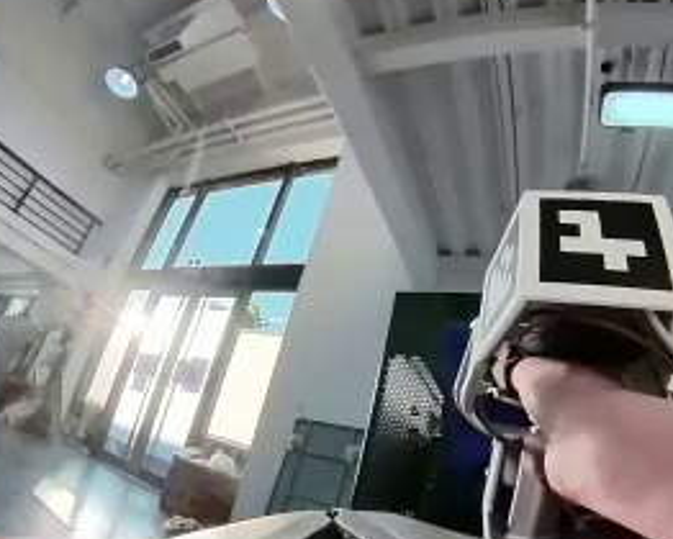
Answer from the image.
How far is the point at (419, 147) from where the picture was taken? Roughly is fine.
Roughly 2.4 meters.
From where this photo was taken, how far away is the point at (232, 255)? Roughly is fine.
Roughly 5.0 meters from the viewpoint.
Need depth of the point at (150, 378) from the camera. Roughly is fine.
Close to 4.4 meters.
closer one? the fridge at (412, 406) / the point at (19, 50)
The fridge at (412, 406) is in front.
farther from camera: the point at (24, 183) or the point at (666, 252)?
Probably the point at (24, 183).
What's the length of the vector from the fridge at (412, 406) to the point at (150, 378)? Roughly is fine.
Somewhere around 4.9 meters.
